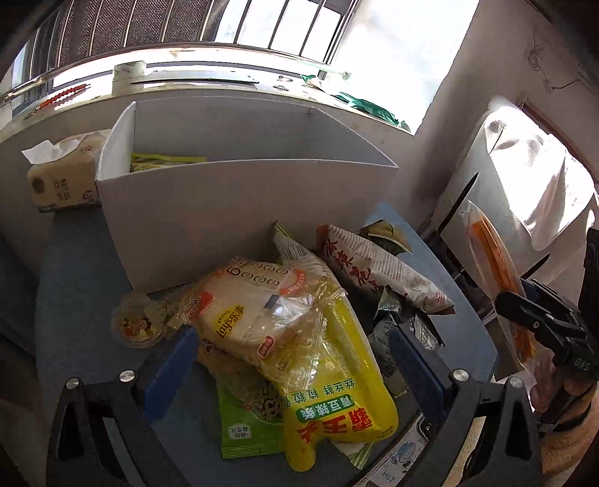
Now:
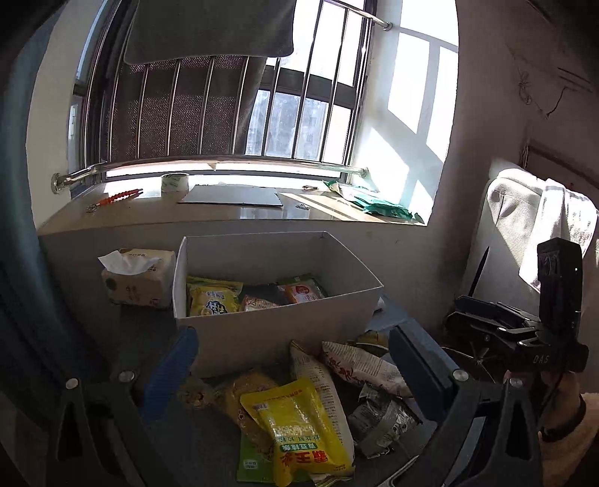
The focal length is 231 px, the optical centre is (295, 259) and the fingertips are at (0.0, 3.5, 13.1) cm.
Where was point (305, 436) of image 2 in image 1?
[333, 384]
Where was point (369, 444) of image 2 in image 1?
[397, 380]
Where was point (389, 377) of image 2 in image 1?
[412, 284]
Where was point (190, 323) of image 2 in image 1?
[118, 185]
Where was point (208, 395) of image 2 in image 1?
[154, 317]
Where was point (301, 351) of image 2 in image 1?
[292, 239]
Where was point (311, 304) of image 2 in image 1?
[304, 164]
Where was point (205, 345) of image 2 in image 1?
[144, 230]
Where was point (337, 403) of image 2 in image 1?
[356, 320]
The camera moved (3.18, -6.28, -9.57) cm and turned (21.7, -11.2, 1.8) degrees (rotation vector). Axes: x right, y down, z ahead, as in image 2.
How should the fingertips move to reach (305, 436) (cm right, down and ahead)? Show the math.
In image 1: (333, 384)
Lens distortion: too large to triangulate
Depth by eye ≈ 17.6 cm
Right of the camera ≈ 1.0 cm
Down from the camera ≈ 17.2 cm
From the fingertips = (right, down, depth) − fingertips = (1.0, 17.2, 17.6) − (0.0, 3.5, 13.1) = (1.0, 13.7, 4.5) cm
If I closed now, would that point be between the fingertips? no
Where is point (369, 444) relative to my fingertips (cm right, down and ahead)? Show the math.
In image 1: (397, 380)
Lens distortion: noticeable, but triangulation still works here
With the camera's turn undone = (397, 380) rotated by (-21.7, 11.2, -1.8) degrees = (522, 558)
Shift in x = 522 − 369 = 153 px
Pixels from centre = 522 − 295 = 227 px
Depth = (focal length × move right − pixels from centre × move ahead) / shift = (231 × 3.18 − 227 × (-9.57)) / 153 = (734.58 − (-2172.39)) / 153 = 2906.97 / 153 = 19.0 cm
Right of the camera ≈ 8.5 cm
Down from the camera ≈ 21.1 cm
From the fingertips = (right, down, depth) − fingertips = (8.5, 21.1, 19.0) − (0.0, 3.5, 13.1) = (8.5, 17.6, 5.9) cm
If I closed now, would that point be between the fingertips? no
